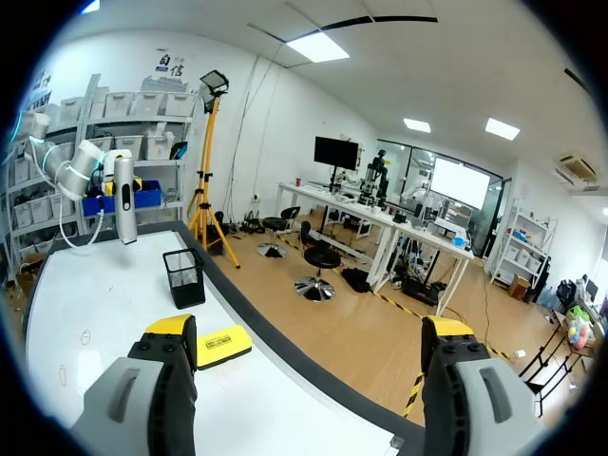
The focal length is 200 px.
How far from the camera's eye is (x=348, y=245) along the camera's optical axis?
2961mm

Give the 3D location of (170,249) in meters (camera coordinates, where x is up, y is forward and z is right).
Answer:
(-0.053, 0.524, -0.439)

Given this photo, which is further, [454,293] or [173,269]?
[454,293]

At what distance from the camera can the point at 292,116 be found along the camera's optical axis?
2.905 meters

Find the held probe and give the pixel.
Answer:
[125, 199]

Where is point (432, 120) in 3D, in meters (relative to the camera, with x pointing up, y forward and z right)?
(2.328, 3.080, 2.558)

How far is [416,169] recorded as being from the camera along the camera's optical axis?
4.907m

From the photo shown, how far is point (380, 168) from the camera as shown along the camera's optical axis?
3.598 m

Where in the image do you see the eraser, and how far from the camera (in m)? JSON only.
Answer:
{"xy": [220, 346], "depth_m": 0.260}

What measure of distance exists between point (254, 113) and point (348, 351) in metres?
2.961

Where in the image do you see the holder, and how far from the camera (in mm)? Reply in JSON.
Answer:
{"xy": [182, 276], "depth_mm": 315}

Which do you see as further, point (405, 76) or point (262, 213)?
point (262, 213)

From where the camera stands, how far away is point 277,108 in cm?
265.0

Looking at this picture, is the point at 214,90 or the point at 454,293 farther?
the point at 454,293

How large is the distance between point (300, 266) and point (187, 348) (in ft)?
7.023

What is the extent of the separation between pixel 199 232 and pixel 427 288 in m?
2.660

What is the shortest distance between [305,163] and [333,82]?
5.450 ft

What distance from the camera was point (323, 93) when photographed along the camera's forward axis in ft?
10.509

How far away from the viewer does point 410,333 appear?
1377 mm

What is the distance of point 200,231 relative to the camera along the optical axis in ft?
6.214
